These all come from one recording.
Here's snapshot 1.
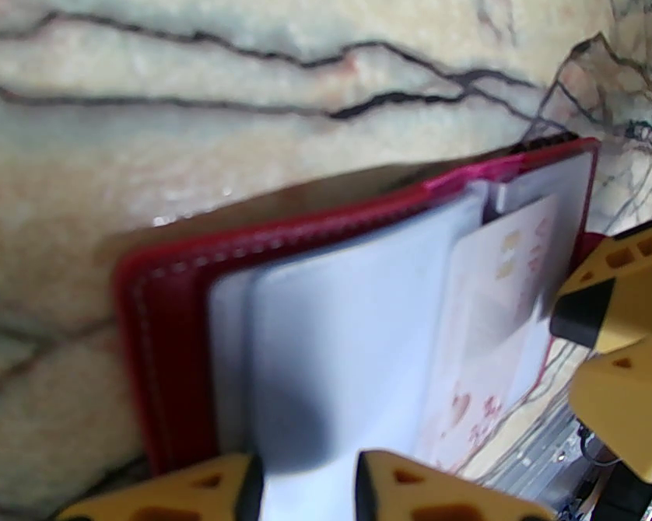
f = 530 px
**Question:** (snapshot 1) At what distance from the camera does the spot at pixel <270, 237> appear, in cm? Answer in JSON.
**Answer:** {"result_cm": 7.6}

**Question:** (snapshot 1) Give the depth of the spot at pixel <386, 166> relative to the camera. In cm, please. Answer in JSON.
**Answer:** {"result_cm": 9.4}

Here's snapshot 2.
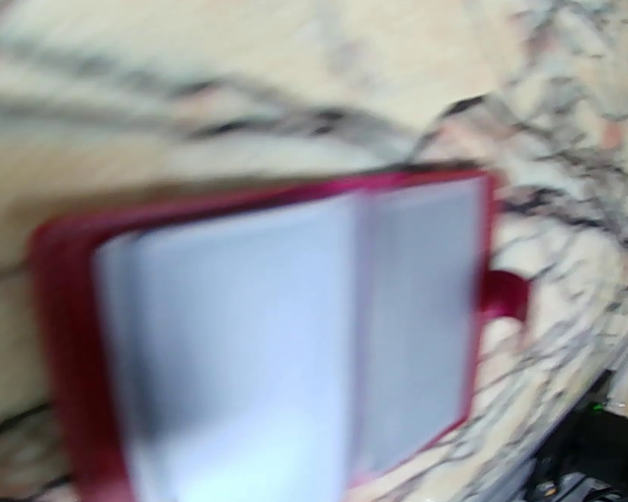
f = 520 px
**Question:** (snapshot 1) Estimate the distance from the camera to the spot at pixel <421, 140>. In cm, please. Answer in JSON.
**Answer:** {"result_cm": 9.8}

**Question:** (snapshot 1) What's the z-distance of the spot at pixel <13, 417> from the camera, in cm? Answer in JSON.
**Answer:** {"result_cm": 6.2}

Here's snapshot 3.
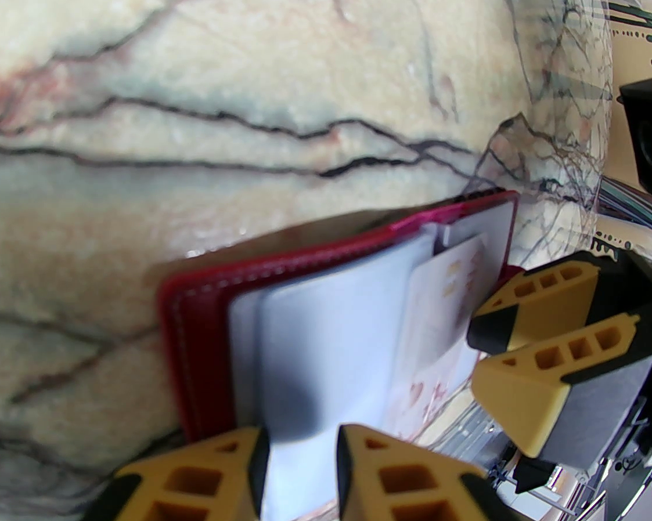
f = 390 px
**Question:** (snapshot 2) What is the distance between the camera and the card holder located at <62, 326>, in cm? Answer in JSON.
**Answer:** {"result_cm": 8.4}

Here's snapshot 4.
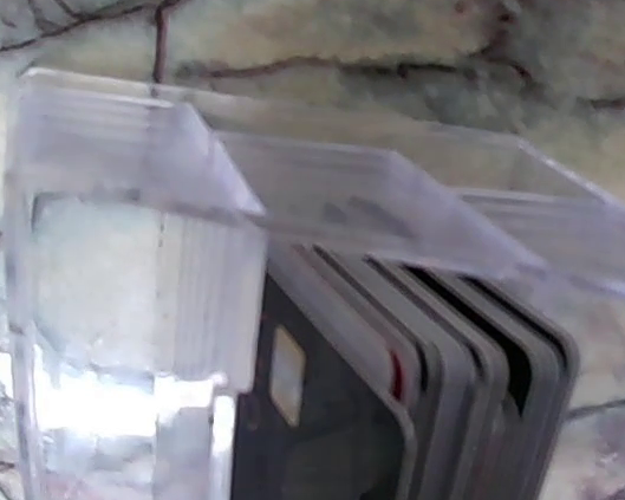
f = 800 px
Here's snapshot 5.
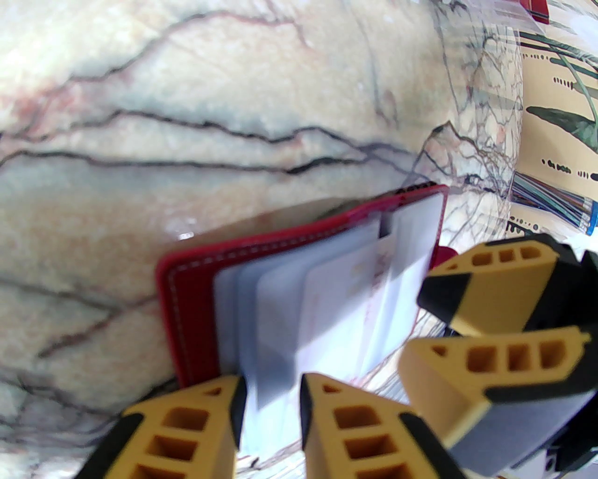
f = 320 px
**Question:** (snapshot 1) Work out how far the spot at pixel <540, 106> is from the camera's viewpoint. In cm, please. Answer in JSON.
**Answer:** {"result_cm": 12.7}

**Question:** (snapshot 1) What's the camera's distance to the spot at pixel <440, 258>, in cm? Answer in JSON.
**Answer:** {"result_cm": 10.2}

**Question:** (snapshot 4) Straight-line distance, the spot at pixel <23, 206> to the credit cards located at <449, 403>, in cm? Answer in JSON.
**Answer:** {"result_cm": 10.0}

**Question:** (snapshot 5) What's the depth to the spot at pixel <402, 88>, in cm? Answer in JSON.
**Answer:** {"result_cm": 10.5}

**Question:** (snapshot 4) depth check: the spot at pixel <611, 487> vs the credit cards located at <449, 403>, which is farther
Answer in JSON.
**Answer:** {"result": "spot at pixel <611, 487>"}

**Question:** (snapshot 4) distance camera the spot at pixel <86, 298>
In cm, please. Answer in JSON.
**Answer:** {"result_cm": 14.8}

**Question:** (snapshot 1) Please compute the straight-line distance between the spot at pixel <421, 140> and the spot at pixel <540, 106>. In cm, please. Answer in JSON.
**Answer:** {"result_cm": 5.2}

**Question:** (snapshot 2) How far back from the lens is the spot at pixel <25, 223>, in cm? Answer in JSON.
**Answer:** {"result_cm": 8.2}

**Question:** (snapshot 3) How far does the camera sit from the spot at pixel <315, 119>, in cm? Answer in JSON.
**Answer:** {"result_cm": 7.6}

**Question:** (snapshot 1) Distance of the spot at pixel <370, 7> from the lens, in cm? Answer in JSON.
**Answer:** {"result_cm": 7.7}

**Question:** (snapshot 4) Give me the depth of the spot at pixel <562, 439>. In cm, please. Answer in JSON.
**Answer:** {"result_cm": 16.2}

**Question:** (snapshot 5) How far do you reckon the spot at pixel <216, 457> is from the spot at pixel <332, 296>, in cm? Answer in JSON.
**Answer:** {"result_cm": 6.3}

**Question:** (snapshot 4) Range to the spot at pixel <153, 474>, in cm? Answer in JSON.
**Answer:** {"result_cm": 16.4}

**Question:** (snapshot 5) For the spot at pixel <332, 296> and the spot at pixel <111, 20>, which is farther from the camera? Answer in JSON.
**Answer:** {"result": "spot at pixel <332, 296>"}

